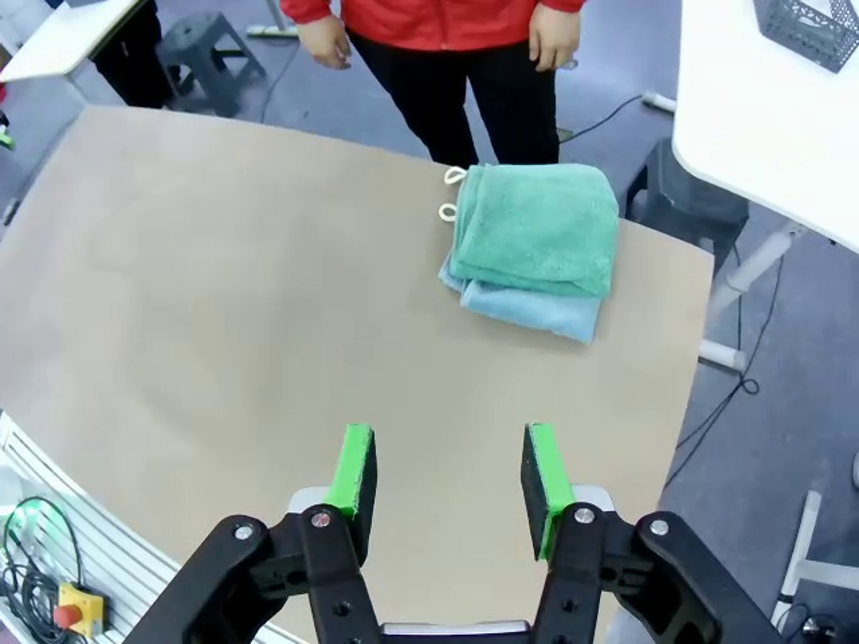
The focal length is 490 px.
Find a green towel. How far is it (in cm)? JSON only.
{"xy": [534, 224], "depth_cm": 52.3}
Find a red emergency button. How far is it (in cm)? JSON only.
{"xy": [67, 616], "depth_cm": 50.4}
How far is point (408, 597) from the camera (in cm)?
45.9
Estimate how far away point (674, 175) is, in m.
1.115
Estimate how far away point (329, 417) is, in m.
0.528
